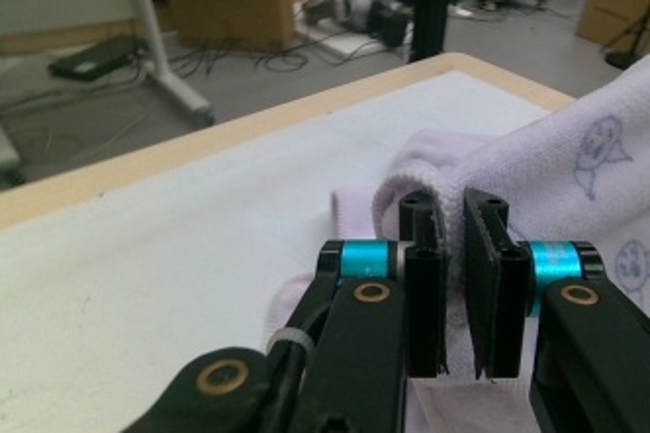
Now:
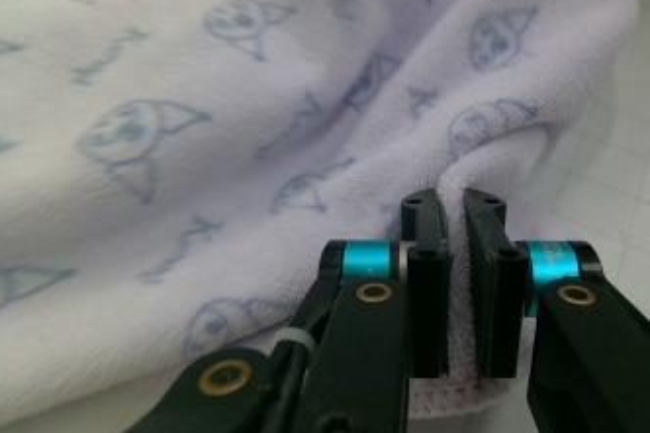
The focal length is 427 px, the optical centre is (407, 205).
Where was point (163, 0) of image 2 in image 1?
hidden
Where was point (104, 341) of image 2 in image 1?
out of view
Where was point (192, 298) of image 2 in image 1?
out of view
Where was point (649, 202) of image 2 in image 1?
out of view
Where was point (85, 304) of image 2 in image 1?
out of view
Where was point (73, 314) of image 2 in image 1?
out of view
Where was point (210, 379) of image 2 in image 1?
on the gripper
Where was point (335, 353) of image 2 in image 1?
on the gripper
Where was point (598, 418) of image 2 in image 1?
on the gripper
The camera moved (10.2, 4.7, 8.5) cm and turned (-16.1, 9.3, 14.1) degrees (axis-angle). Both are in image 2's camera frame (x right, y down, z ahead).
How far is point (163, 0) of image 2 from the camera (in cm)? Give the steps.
Same point in image 1: hidden, so can't triangulate
Depth by eye ≈ 14.6 cm
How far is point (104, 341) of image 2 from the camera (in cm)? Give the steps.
Same point in image 1: out of view, so can't triangulate
Depth by eye ≈ 8.8 cm
